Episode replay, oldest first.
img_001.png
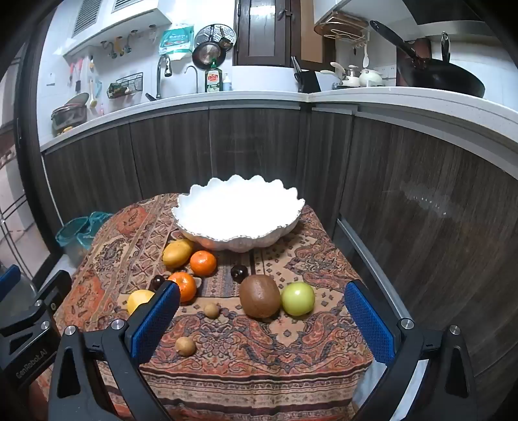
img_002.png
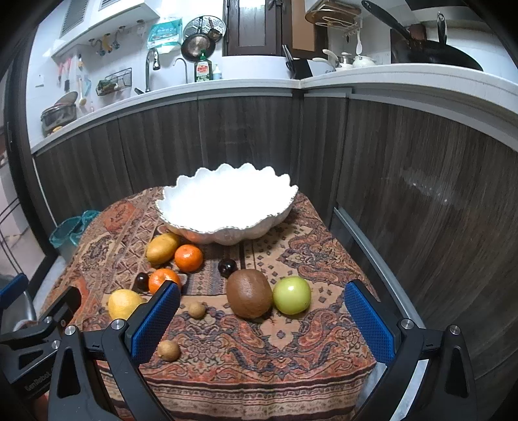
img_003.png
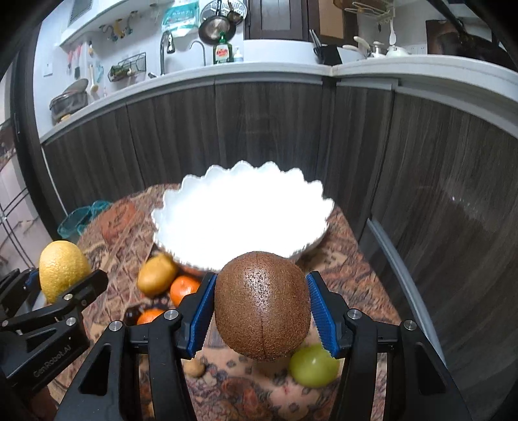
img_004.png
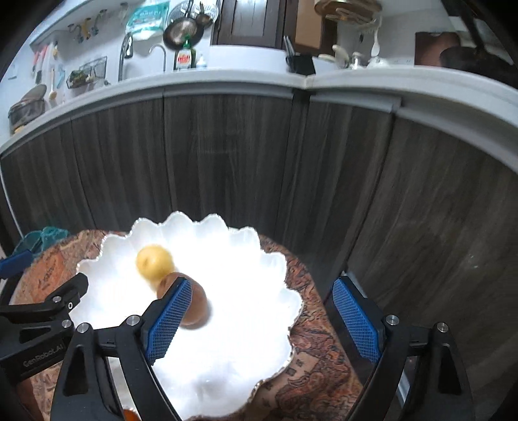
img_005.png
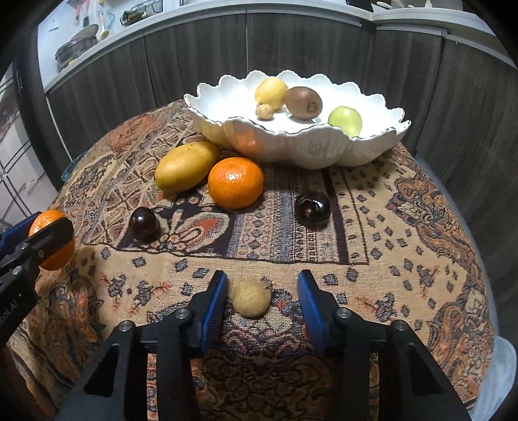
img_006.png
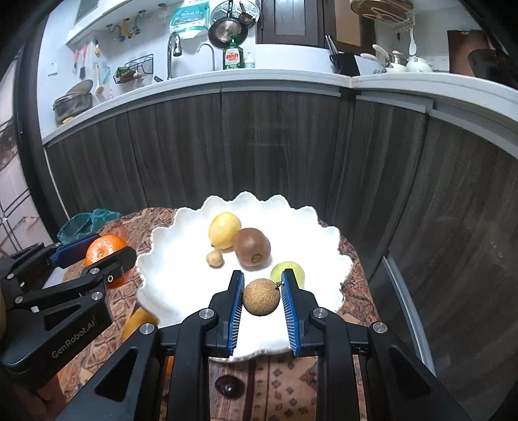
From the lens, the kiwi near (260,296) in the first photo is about twenty-four centimetres away.
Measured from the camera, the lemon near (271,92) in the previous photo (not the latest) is twenty-six centimetres away.
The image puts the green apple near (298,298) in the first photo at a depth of twenty-five centimetres.
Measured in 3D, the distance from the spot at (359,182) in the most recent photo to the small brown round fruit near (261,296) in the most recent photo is fifty-five centimetres.
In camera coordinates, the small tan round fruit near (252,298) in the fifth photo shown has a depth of ten centimetres.
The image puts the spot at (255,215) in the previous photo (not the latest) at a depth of sixteen centimetres.
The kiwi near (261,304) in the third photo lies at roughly nine centimetres from the camera.
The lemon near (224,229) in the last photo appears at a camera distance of thirty-one centimetres.
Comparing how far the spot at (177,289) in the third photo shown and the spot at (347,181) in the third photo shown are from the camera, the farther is the spot at (347,181) in the third photo shown.
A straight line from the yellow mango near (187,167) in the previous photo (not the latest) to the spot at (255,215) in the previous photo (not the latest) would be eight centimetres long.
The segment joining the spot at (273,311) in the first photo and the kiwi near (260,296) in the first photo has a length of three centimetres.
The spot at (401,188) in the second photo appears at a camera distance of thirty centimetres.
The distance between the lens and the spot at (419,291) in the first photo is twenty-six centimetres.
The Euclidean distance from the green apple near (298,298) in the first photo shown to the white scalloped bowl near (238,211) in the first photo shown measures thirty centimetres.
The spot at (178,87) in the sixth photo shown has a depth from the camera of fifty-one centimetres.
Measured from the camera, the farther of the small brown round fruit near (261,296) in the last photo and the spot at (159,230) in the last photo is the spot at (159,230) in the last photo.
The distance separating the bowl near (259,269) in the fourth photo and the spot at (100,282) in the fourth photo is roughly twenty-three centimetres.
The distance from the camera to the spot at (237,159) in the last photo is sixty-nine centimetres.
